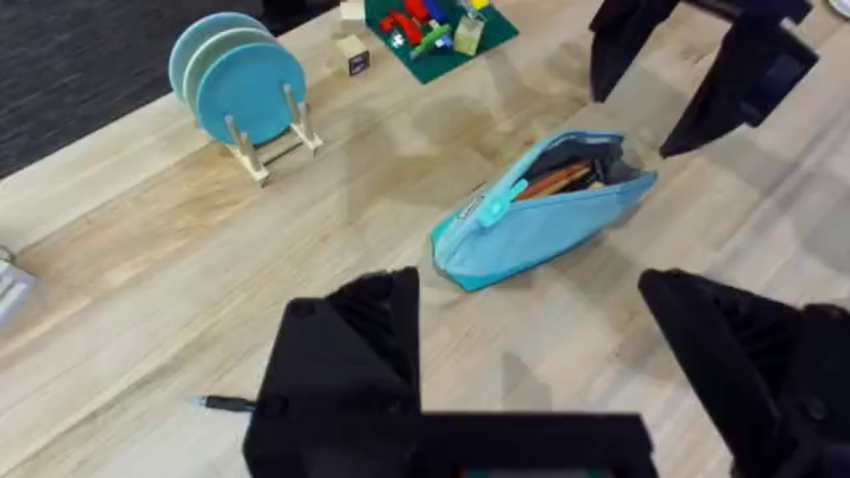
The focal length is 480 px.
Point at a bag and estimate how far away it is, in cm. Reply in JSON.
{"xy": [506, 234], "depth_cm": 43.3}
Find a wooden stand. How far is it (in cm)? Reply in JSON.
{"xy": [255, 157], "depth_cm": 49.5}
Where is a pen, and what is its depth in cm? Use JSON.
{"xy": [231, 404], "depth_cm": 42.4}
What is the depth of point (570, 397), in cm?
45.6
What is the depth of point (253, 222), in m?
0.502
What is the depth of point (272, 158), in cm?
53.3
